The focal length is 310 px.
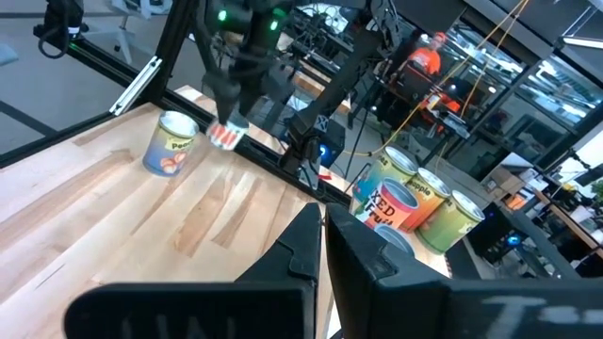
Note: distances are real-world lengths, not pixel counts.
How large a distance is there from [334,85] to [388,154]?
0.227 m

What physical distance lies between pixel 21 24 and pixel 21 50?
0.398 metres

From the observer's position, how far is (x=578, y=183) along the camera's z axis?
3.474 metres

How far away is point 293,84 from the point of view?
21.18 inches

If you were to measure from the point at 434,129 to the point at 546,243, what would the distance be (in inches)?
75.80

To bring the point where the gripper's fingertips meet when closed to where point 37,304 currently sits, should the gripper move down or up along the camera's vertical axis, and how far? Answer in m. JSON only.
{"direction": "down", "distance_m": 0.120}

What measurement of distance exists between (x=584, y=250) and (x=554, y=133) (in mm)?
2561

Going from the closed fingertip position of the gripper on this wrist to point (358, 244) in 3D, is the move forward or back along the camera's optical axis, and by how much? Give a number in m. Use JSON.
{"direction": "back", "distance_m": 0.035}

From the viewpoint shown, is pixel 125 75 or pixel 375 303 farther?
pixel 125 75

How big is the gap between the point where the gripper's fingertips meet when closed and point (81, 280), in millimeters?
373

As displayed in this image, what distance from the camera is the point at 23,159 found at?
430 mm

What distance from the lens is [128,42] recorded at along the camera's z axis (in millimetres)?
2635

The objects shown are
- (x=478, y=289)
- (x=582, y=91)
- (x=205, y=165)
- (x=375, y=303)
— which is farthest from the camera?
(x=582, y=91)

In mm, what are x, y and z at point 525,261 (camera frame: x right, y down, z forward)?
(2416, 976, 3247)

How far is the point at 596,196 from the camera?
3.150 metres

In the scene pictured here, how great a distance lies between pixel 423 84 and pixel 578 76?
232.2cm

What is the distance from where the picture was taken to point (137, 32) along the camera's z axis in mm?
2811

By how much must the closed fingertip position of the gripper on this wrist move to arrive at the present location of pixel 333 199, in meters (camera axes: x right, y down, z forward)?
(0.076, 0.055, 0.672)

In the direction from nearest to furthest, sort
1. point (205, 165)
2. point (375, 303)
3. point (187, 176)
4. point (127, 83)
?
point (375, 303) < point (187, 176) < point (205, 165) < point (127, 83)

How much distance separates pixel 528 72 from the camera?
4.445 meters

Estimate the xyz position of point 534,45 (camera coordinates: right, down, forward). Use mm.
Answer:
(3326, -1753, 4289)

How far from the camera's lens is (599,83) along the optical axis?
4292 mm

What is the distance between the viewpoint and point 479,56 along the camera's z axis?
4.510 meters

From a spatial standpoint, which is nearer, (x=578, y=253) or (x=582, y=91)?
(x=578, y=253)

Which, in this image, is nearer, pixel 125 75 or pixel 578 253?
pixel 125 75

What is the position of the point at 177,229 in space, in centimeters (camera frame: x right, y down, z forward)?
(-18.9, 9.2, 47.7)

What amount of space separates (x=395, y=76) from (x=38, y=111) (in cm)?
384.1
